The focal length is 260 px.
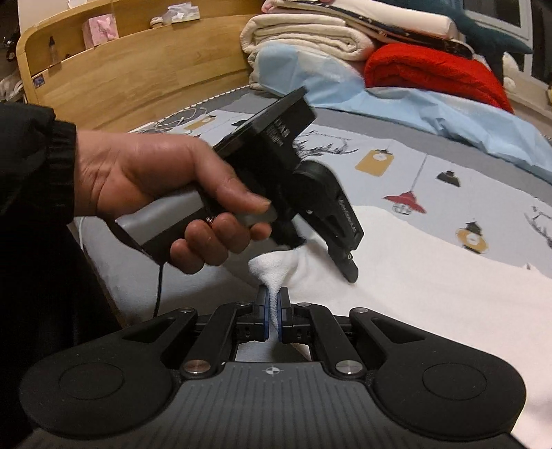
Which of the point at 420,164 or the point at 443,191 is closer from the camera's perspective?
the point at 443,191

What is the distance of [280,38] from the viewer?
0.866m

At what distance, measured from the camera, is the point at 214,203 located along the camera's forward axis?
18.2 cm

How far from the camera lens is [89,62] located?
1.900 feet

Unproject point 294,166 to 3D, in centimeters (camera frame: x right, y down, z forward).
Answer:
(1.5, -4.8, 18.8)

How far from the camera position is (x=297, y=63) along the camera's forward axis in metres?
0.798

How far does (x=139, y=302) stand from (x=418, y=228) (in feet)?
1.396

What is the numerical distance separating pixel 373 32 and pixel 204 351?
1.071 m

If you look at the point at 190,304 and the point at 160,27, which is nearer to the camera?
the point at 190,304

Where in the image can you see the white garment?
(414, 276)

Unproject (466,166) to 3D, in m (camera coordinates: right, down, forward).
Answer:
(0.467, -0.156, 0.485)

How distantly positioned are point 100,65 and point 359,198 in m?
0.954

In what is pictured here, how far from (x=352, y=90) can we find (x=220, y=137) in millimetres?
495

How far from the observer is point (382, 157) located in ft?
1.738

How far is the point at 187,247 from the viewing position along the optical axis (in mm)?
171

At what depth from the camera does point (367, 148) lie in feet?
1.854

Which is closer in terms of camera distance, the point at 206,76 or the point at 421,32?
the point at 421,32

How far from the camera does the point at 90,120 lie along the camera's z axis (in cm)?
69.4
